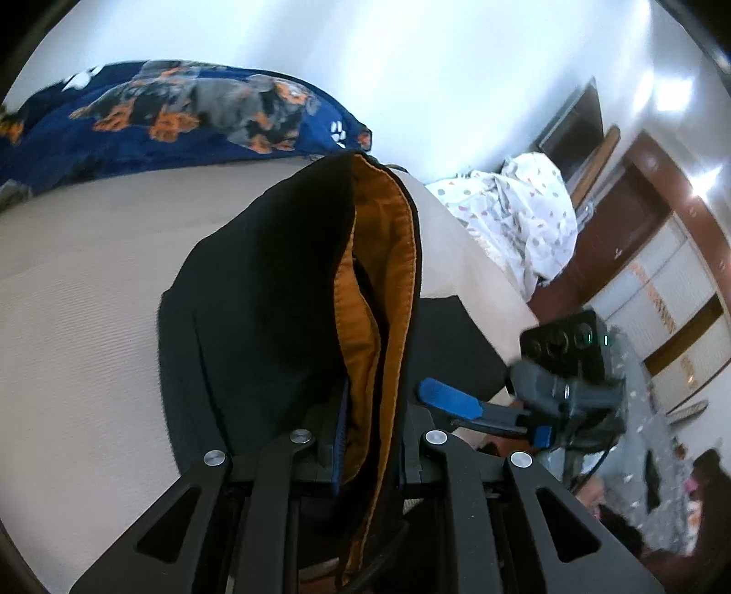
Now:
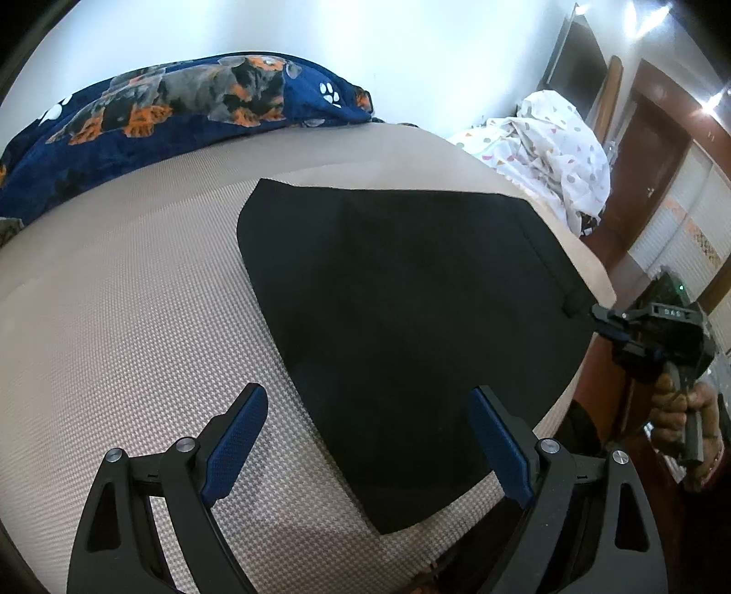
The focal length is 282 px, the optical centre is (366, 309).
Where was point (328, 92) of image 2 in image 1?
[337, 130]
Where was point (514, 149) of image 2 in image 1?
[490, 204]
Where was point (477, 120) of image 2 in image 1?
[463, 169]
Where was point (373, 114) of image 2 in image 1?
[369, 152]
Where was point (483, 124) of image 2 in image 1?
[467, 175]
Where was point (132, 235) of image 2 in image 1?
[156, 252]
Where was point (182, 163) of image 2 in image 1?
[198, 179]
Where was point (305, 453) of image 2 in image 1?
hidden
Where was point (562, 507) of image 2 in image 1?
on the gripper
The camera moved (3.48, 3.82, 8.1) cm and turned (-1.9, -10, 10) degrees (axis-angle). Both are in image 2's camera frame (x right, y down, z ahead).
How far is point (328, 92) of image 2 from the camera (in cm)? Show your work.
Match in image 1: (337, 130)
Lens distortion: too large to triangulate
Depth ≈ 43.3 cm
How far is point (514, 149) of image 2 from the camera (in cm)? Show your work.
Match in image 1: (490, 204)
Lens distortion: too large to triangulate
Depth ≈ 77.9 cm
